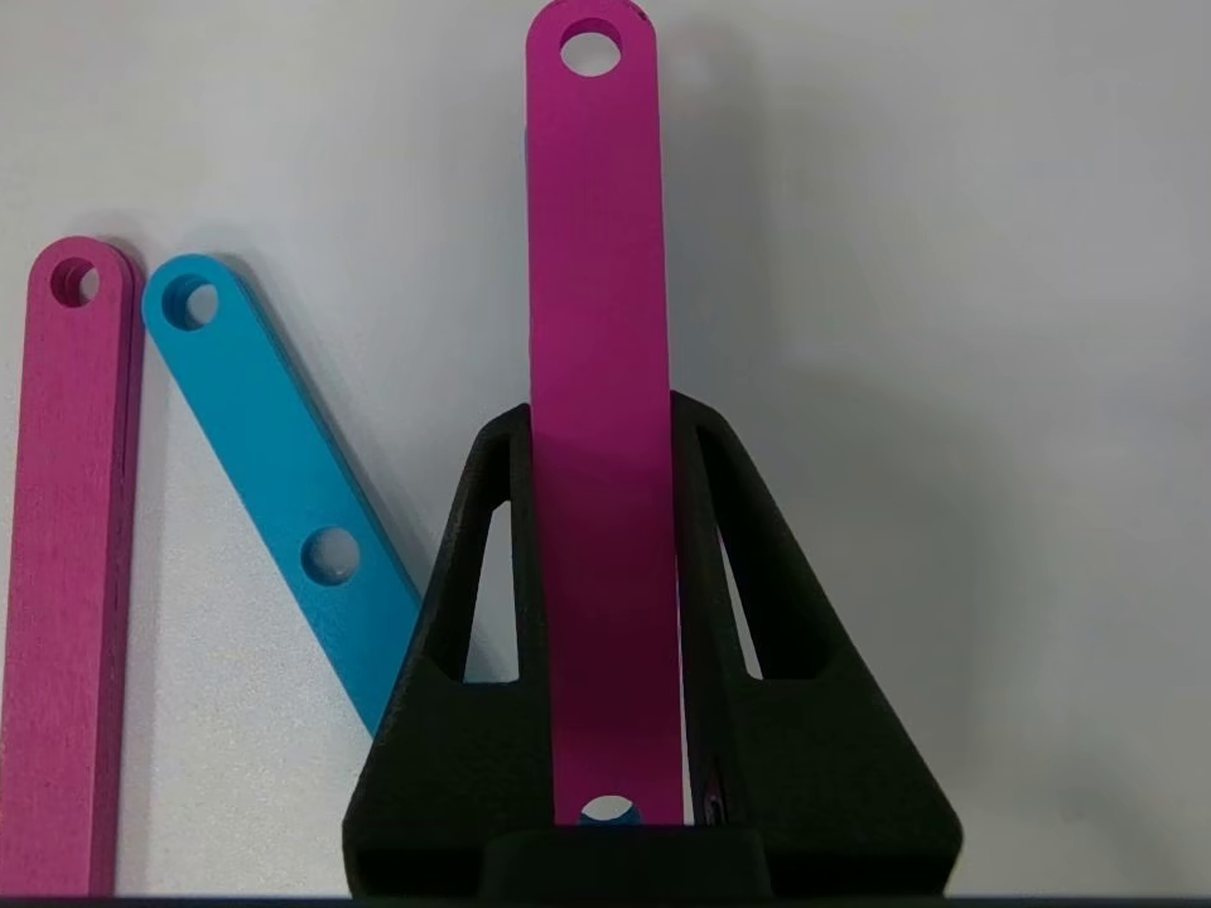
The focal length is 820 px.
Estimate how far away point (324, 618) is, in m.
0.138
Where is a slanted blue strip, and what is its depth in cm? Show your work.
Position in the image: (275, 468)
Opposite edges: (247, 510), (344, 456)
Span in pixels = sqrt((344 - 247)^2 + (510 - 456)^2) = 111 px
True span ≈ 1.9 cm
Distance from the camera = focal length * true span / span in pixels = 820 * 1.9 / 111 = 14.0 cm
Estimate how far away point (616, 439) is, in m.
0.122
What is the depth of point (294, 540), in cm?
13.9
